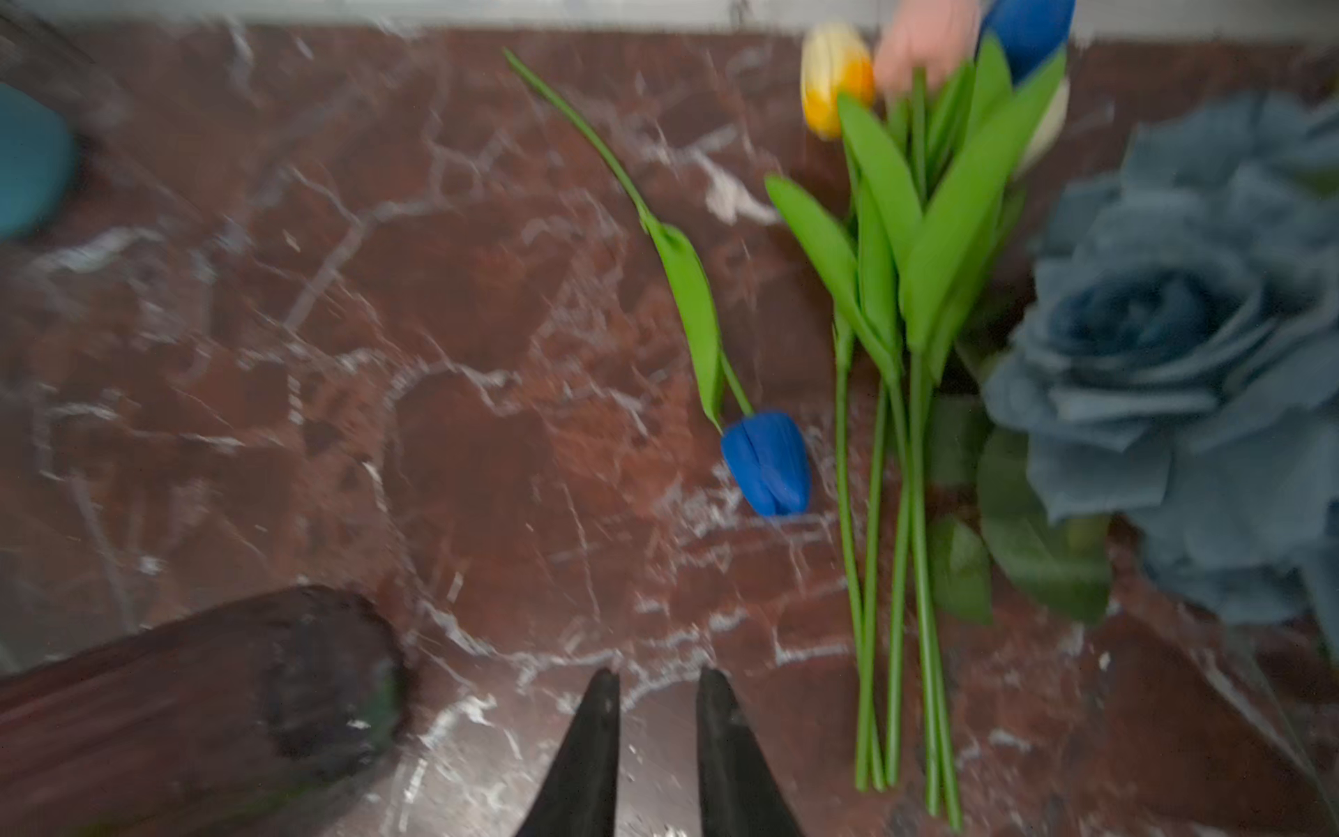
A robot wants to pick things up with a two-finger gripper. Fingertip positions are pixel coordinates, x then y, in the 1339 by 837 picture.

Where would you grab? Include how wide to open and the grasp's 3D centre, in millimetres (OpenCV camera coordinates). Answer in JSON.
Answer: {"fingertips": [[701, 435], [831, 505]], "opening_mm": 67, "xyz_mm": [52, 21, 221]}

